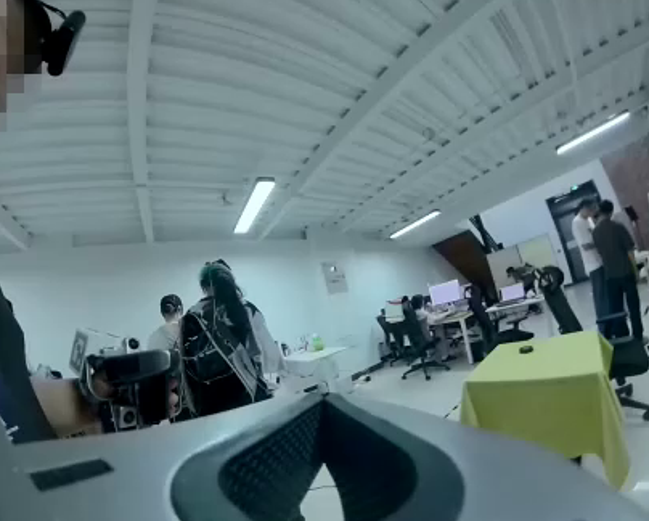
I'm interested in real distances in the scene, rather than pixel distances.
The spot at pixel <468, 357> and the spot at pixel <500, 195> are 10.4 feet apart.
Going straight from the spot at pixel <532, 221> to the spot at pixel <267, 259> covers 24.3 feet.
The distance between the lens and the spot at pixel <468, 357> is 11.1 feet.
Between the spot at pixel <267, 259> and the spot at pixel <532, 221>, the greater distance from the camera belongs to the spot at pixel <532, 221>.
